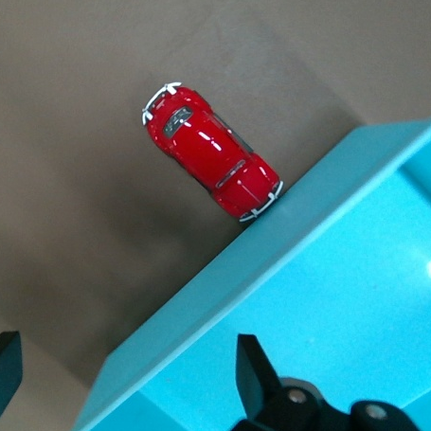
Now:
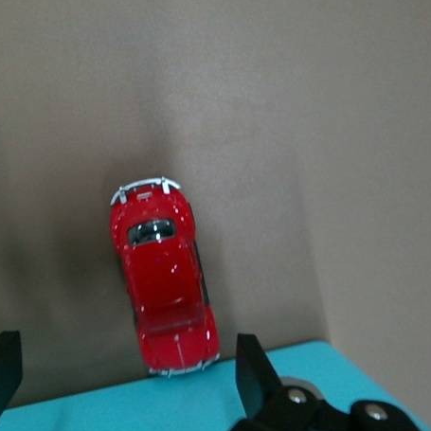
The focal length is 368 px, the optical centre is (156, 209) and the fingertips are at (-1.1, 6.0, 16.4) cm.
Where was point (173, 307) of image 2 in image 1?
[221, 161]
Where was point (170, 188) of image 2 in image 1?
[175, 88]
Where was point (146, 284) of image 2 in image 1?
[195, 158]
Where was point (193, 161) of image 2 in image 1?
[180, 60]
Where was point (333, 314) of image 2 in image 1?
[355, 101]
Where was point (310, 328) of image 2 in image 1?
[343, 124]
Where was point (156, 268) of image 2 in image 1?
[195, 143]
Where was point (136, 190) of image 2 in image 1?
[154, 105]
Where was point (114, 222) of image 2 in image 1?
[153, 135]
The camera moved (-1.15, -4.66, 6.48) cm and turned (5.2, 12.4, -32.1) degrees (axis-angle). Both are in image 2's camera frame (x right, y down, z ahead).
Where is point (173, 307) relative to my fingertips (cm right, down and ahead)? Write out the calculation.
Same point in image 1: (221, 161)
Lens distortion: small
Corrected for the turn = (221, 161) rotated by (-5.2, -12.4, 32.1) degrees = (151, 213)
Shift in y = 213 - 307 = -94 px
Pixels from centre = 213 - 209 = 4 px
Depth = (focal length × move down - pixels from centre × move ahead) / shift = (368 × (-4.66) - 4 × 6.48) / (-94) = (-1714.88 - 25.92) / (-94) = -1740.8 / (-94) = 18.5 cm
Right of the camera = (x - centre x) × depth / focal length = (173 - 156) × 18.5 / 368 = 0.9 cm
Down from the camera = (y - centre y) × depth / focal length = (307 - 209) × 18.5 / 368 = 4.9 cm
Offset = (right, down, depth) - fingertips = (0.9, 4.9, 18.5) - (-1.1, 6.0, 16.4) = (2.0, -1.1, 2.1) cm
Between the fingers? no
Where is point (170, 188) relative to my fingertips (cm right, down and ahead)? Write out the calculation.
Same point in image 1: (175, 88)
Lens distortion: small
Corrected for the turn = (175, 88) rotated by (-5.2, -12.4, 32.1) degrees = (150, 129)
Shift in y = 129 - 188 = -59 px
Pixels from centre = 129 - 209 = -80 px
Depth = (focal length × move down - pixels from centre × move ahead) / shift = (368 × (-4.66) - (-80) × 6.48) / (-59) = (-1714.88 - (-518.4)) / (-59) = -1196.48 / (-59) = 20.3 cm
Right of the camera = (x - centre x) × depth / focal length = (170 - 156) × 20.3 / 368 = 0.8 cm
Down from the camera = (y - centre y) × depth / focal length = (188 - 209) × 20.3 / 368 = -1.2 cm
Offset = (right, down, depth) - fingertips = (0.8, -1.2, 20.3) - (-1.1, 6.0, 16.4) = (1.9, -7.2, 3.9) cm
Between the fingers? no
